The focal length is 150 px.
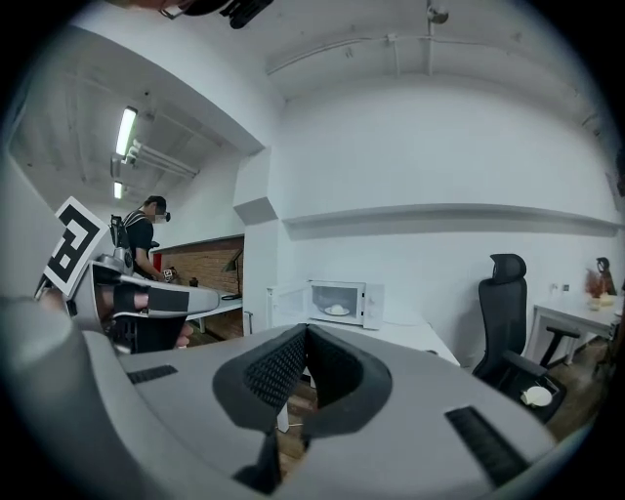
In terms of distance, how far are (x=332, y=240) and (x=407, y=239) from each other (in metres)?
0.547

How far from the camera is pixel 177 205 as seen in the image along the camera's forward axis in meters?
2.414

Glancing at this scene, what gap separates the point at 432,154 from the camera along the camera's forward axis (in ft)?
2.440

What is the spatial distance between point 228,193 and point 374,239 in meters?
1.705

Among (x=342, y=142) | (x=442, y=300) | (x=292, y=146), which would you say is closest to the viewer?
(x=442, y=300)

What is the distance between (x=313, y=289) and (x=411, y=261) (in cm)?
68.3

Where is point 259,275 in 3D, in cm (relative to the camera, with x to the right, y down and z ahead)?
(-43.5, 22.0, 116.8)

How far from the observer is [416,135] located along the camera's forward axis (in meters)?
0.790

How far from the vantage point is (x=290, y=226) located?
1.280 m

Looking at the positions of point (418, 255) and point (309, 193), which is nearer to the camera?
point (418, 255)

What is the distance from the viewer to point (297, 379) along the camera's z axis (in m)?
0.083

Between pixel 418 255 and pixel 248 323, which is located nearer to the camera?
pixel 418 255

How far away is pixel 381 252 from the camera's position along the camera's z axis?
0.978m

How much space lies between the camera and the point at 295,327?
0.322ft

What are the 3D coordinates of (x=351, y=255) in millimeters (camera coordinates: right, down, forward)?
(287, 45, 1063)

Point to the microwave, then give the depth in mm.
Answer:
(339,302), 894 mm

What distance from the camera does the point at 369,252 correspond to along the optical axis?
3.316 feet

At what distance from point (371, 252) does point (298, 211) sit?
623mm
